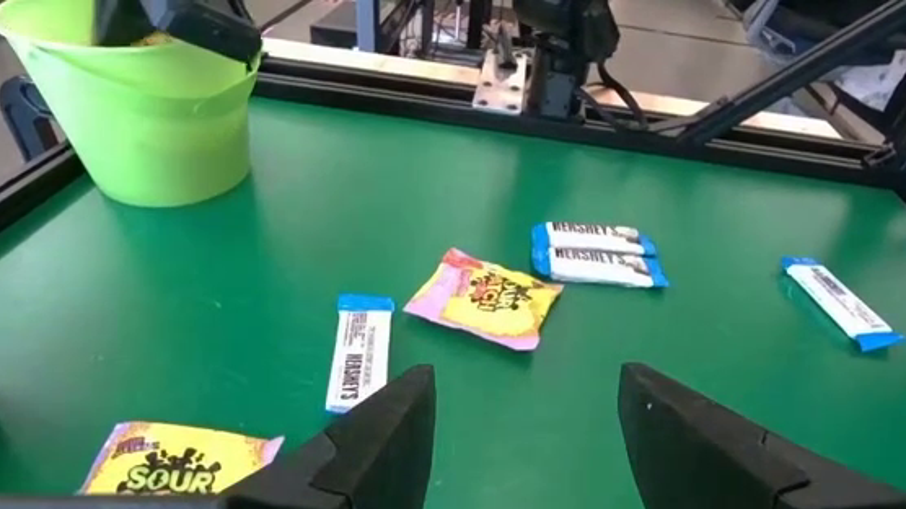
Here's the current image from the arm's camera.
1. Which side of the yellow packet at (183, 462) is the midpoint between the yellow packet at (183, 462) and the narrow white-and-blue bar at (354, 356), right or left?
right
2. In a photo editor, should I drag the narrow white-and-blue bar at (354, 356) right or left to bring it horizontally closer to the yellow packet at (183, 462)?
left
